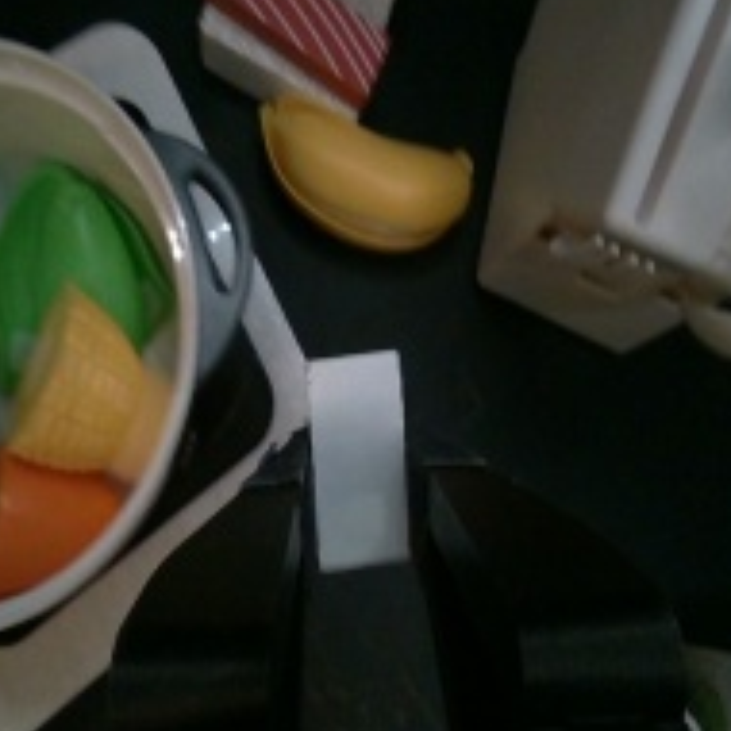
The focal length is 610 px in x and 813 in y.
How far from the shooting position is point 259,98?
25.2cm

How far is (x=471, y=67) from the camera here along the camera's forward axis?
10.91 inches

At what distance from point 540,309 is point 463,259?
1.41 inches

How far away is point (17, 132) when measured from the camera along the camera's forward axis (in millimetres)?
169

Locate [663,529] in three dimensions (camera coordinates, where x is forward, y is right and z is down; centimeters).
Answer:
(26.6, 12.8, 5.3)

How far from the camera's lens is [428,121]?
0.27 m

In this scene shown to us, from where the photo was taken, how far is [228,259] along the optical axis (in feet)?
0.56

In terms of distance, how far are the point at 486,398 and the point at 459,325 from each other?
2.6 centimetres

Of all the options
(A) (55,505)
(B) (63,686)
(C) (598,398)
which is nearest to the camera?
(A) (55,505)

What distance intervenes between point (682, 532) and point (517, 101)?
0.516 ft

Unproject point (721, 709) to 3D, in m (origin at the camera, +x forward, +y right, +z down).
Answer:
(0.233, 0.135, 0.098)

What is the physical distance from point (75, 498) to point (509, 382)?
0.574ft

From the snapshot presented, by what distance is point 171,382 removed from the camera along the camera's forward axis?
161 mm

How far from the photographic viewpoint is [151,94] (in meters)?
0.22

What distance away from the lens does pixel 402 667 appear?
0.764ft

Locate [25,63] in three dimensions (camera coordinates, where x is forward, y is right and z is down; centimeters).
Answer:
(15.7, -9.1, -6.1)

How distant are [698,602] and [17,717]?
0.866 feet

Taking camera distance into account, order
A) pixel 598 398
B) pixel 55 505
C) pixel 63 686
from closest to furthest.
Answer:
pixel 55 505
pixel 63 686
pixel 598 398

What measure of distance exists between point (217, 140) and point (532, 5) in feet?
0.51

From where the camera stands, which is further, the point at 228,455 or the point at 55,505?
the point at 228,455

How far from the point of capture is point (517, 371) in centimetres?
26.3

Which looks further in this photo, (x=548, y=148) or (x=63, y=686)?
(x=548, y=148)

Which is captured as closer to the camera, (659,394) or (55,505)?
(55,505)
